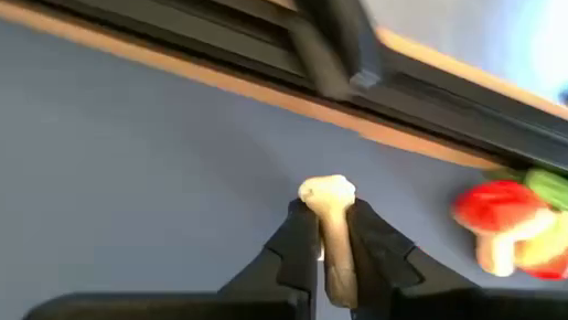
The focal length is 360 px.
(1) How far away does the spot at pixel [3, 242] sit from the point where this was shot, in inches? A rough figure will do. Spell it out.
Solution: Four inches.
(2) How far away does the spot at pixel [319, 296] sit from the point where this was shot, in inches? A rough figure will do. Spell it out.
Solution: Five inches.
(3) How far away does the spot at pixel [465, 85] sit from the point where this was shot, in inches? A rough figure will do. Spell it out.
Solution: Five inches.
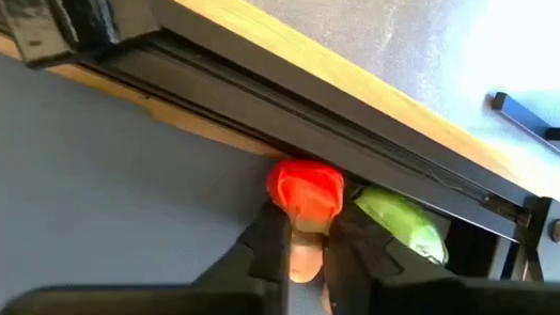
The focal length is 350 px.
(4) How far away does the spot at pixel [242, 81] sit from the point where this was shot, in inches? A rough figure will do. Spell it out.
Solution: Three inches.
(5) How far away does the spot at pixel [323, 108] sit from the point where this was shot, in inches? A rough figure will do. Spell it out.
Solution: Four inches.
(6) How far away does the spot at pixel [240, 194] sit from the point where this was shot, in inches? A rough figure will do. Spell it out.
Solution: Four inches.
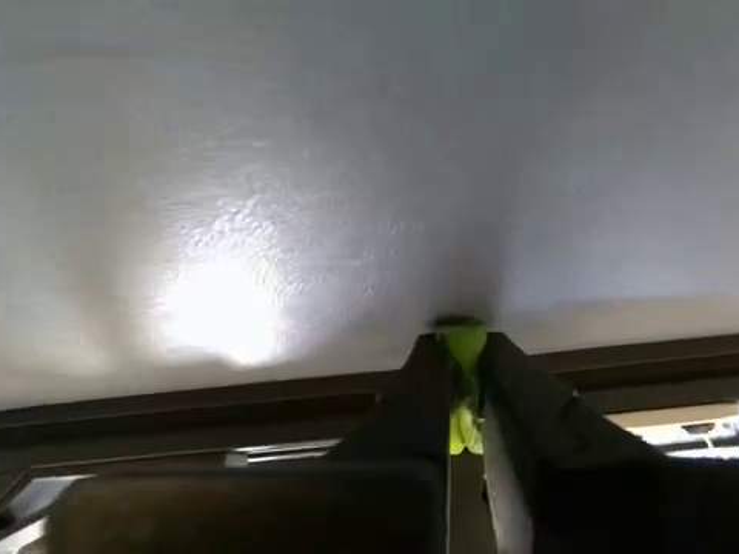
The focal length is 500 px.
(7) How far away does the spot at pixel [605, 282] sit from the point where this was shot, in inches? A rough figure will do. Spell it out.
Solution: Four inches.
(8) How far away does the spot at pixel [433, 240] sit from the point where this was shot, in inches? A rough figure will do. Spell it out.
Solution: Four inches.
(9) How far away does the spot at pixel [173, 285] sit from the point where this was shot, in inches? A rough figure will do. Spell it out.
Solution: Four inches.
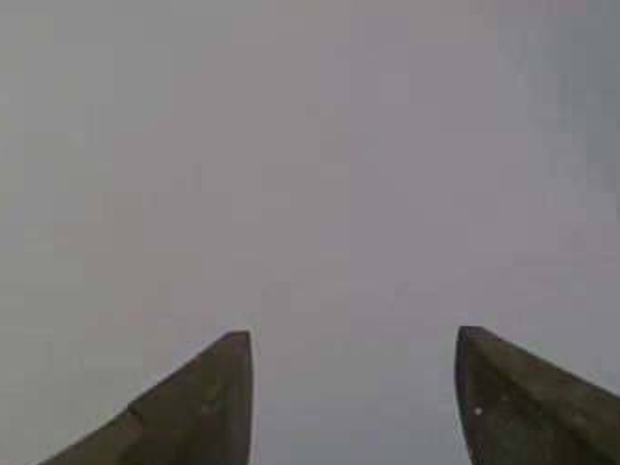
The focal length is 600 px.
(10) How far away does the spot at pixel [171, 427] sit from the point where this was shot, in inches? A rough figure will do. Spell it out.
Solution: Three inches.
(11) How far away does the spot at pixel [398, 262] sit from the point where this was shot, in inches? A rough figure will do. Spell it out.
Solution: Seven inches.
(12) How far away does the spot at pixel [583, 45] sit from the point where this was shot, in inches? A rough figure will do. Spell it out.
Solution: Eight inches.
